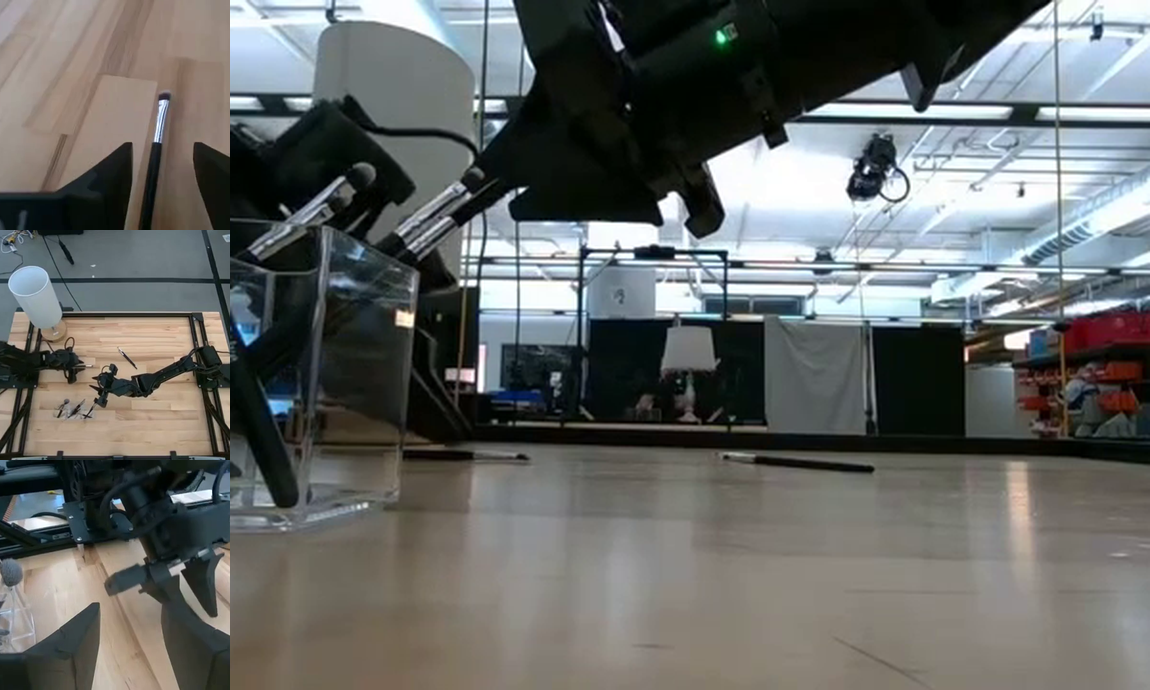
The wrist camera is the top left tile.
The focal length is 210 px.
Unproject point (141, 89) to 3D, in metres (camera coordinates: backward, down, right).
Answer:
(-0.145, -0.018, 0.019)

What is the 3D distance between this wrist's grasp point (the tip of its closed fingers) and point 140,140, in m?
0.02

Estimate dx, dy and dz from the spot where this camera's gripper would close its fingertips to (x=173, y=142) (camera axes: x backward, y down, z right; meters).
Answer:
(-0.016, -0.003, 0.010)

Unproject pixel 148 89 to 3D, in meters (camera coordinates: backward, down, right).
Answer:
(-0.144, -0.018, 0.023)

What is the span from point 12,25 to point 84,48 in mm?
77

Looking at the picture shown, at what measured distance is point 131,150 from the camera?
9.7cm

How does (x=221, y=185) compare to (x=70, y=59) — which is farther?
(x=70, y=59)

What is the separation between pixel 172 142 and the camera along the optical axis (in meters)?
0.12

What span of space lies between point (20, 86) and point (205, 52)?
14.2 centimetres

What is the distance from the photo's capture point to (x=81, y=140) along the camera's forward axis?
13.3 cm

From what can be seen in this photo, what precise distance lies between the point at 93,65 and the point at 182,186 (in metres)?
0.11

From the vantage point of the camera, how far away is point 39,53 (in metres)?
0.18

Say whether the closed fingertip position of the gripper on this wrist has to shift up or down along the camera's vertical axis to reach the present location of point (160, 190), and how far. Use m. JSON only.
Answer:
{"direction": "down", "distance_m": 0.021}

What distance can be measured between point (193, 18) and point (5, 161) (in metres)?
0.18

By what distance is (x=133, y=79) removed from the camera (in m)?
0.15

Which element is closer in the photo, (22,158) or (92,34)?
(22,158)

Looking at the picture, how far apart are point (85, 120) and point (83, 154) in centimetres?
2.4

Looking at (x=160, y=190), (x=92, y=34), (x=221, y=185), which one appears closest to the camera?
(x=221, y=185)

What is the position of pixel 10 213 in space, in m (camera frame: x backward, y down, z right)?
(-0.038, 0.017, -0.018)

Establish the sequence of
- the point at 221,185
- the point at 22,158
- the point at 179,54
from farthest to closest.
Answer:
the point at 179,54, the point at 22,158, the point at 221,185

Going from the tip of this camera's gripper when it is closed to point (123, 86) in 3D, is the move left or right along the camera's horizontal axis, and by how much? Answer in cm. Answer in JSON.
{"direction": "left", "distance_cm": 2.0}

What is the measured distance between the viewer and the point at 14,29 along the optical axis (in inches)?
7.78

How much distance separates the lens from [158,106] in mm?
136

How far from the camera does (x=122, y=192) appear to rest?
79 millimetres

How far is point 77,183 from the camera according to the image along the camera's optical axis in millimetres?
66

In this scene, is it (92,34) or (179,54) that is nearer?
(179,54)

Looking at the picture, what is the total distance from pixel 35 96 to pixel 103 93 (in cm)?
4.8
